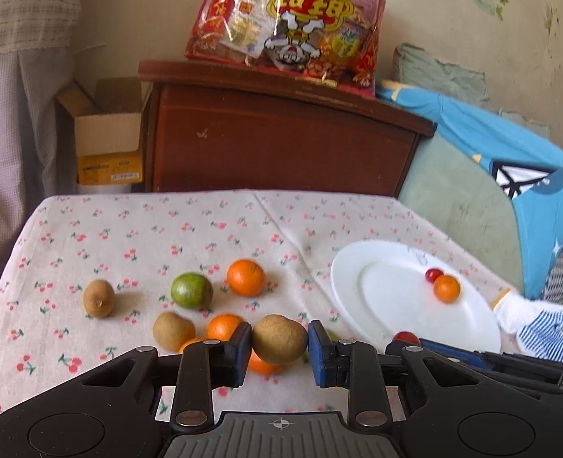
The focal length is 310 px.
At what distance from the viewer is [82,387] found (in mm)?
60

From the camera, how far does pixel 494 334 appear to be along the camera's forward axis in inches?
10.18

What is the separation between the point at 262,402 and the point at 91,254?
20.4 cm

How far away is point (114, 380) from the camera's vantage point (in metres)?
0.073

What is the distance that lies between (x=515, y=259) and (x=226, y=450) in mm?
463

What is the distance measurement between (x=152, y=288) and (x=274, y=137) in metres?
0.282

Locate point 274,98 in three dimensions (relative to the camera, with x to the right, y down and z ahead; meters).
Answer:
(-0.010, -0.181, 0.398)

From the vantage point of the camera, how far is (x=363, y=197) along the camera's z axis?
523 millimetres

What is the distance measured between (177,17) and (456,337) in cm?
84.9

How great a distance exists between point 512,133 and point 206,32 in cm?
55.1

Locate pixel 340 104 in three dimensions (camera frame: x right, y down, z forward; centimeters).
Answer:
(8.6, -18.3, 42.1)

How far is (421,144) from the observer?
53.2cm

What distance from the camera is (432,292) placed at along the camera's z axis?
31.8 centimetres

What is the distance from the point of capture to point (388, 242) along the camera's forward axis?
1.218 feet

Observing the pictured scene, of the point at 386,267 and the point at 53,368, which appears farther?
the point at 386,267

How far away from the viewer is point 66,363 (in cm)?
15.4

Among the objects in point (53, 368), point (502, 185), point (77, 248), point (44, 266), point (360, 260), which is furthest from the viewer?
point (502, 185)

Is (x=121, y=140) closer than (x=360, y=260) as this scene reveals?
No

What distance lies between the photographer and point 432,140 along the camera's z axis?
1.671 ft

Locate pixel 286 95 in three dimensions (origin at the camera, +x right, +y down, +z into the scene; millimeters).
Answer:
(7, -182, 390)

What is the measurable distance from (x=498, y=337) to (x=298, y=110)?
38.7 cm

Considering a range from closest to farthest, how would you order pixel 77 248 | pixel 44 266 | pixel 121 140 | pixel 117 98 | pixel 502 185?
pixel 44 266, pixel 77 248, pixel 502 185, pixel 121 140, pixel 117 98
